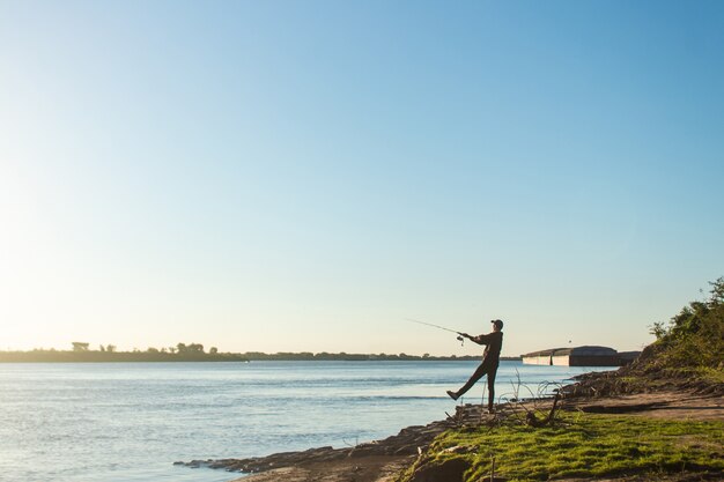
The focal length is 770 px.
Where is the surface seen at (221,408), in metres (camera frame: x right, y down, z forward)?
(-10.60, 12.65, 58.09)

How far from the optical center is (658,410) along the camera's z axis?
813 inches

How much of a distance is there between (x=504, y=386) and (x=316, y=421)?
3228cm

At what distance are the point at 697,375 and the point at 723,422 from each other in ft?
50.2

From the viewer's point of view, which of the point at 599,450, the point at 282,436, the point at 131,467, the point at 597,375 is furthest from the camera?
the point at 597,375

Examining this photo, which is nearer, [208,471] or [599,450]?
[599,450]

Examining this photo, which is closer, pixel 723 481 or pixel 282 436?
pixel 723 481

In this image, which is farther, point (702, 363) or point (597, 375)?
point (597, 375)

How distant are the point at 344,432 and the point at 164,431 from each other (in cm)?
1066

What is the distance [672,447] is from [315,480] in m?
10.0

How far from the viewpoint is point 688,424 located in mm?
16125

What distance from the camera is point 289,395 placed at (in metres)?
73.9

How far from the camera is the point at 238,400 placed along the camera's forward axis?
68000 millimetres

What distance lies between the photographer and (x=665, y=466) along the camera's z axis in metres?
11.6

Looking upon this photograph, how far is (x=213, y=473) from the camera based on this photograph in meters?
25.5

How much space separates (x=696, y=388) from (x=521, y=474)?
55.5 ft

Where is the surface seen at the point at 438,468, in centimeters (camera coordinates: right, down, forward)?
(143, 424, 1434)

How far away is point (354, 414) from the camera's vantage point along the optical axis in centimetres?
4844

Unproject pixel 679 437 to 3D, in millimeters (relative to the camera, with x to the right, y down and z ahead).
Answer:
(5894, 3650, 14297)

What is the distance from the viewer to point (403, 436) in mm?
26969

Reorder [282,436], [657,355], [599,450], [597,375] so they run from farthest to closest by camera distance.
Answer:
[597,375] > [657,355] > [282,436] > [599,450]

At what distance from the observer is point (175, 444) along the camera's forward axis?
118ft

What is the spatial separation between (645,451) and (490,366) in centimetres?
688
